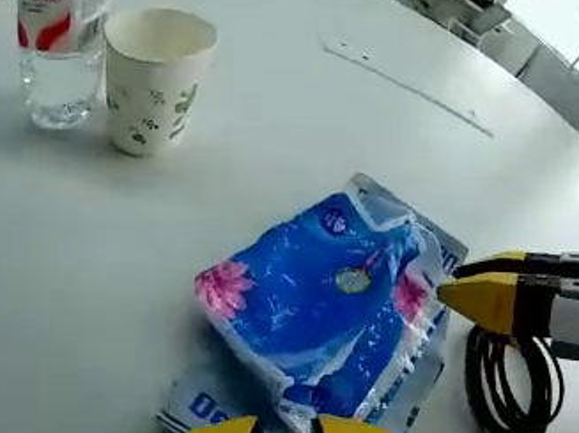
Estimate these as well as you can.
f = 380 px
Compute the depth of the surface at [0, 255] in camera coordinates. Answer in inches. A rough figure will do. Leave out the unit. 6
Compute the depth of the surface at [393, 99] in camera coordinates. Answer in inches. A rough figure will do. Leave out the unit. 17
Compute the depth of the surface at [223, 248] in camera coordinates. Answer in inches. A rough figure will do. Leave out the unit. 8
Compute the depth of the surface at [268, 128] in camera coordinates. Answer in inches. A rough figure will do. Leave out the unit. 12
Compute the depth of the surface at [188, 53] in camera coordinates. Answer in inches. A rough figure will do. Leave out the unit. 8
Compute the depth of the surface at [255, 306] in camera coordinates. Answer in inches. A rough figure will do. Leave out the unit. 7
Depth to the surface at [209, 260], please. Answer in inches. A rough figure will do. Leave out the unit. 8
